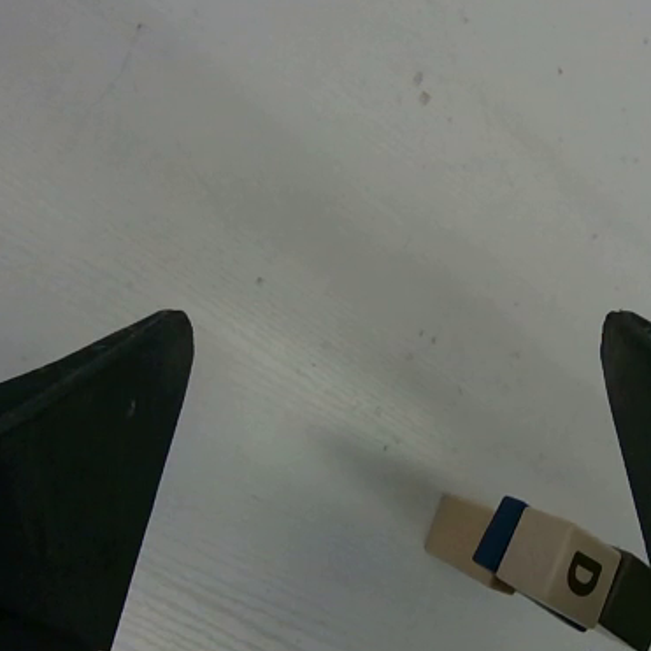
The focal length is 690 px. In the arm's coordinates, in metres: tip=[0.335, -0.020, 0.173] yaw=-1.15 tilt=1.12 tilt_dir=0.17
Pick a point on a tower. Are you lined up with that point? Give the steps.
Tower: at (548, 567)
Going straight down, the gripper lands at: (216, 378)
Gap right in the image ≈ 0.121 m
Gap up in the image ≈ -0.076 m
Image right, in the arm's axes = (cos(yaw), sin(yaw)) = (cos(-1.15), sin(-1.15)) = (0.408, -0.913)
Image up, in the arm's axes = (-sin(yaw), cos(yaw)) = (0.913, 0.408)
Move = gap right × image right + gap up × image up = 0.121 × (0.408, -0.913) + (-0.076) × (0.913, 0.408) = (-0.020, -0.141) m
Goal = tip + move = (0.335, -0.020) + (-0.020, -0.141) = (0.315, -0.161) m
Distance to move = √((-0.020)² + (-0.141)²) = 0.142 m
Lined up (within 0.02 m)? 0.142 ≥ 0.02, so no
